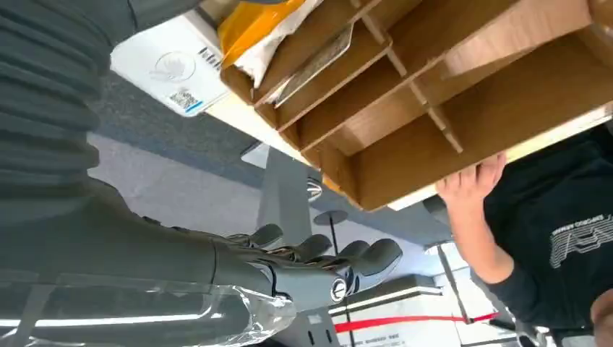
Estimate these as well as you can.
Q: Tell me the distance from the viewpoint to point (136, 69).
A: 9.6 in
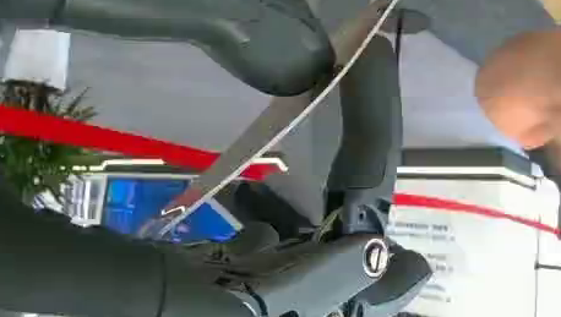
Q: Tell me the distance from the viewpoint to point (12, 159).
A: 90.5 in
